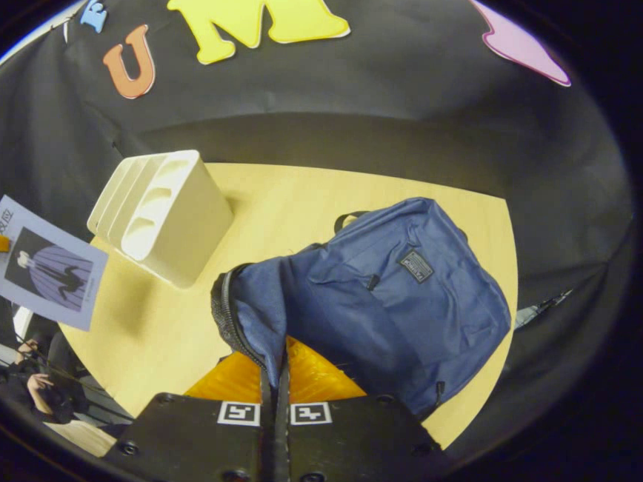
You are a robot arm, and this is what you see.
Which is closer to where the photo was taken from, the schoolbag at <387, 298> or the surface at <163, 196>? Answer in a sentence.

Pretty sure it's the schoolbag at <387, 298>.

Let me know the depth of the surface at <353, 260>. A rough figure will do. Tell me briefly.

Roughly 34cm from the viewpoint.

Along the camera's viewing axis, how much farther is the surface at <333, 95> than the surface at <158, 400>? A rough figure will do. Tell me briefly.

By about 31cm.

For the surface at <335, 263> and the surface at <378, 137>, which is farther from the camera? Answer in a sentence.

The surface at <378, 137> is the more distant one.

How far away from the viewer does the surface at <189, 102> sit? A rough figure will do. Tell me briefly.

Close to 48cm.

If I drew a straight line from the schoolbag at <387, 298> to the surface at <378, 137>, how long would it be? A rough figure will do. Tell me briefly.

Best guess: 32cm.

